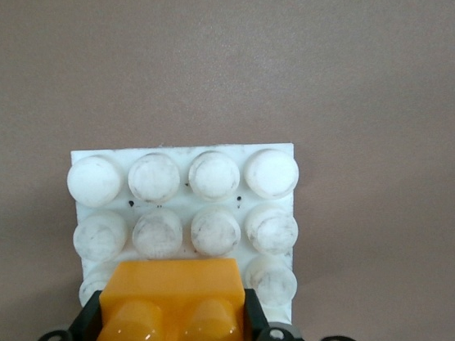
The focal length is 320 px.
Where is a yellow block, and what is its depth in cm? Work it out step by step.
Pixel: (166, 308)
Edges: (102, 317), (242, 317)
Span in the image = 242 - 102 = 140 px
Actual span ≈ 6.0 cm
Depth = focal length * actual span / span in the image = 320 * 6.0 / 140 = 13.7 cm
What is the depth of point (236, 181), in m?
0.165
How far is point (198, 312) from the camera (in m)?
0.129
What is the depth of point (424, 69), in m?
0.182
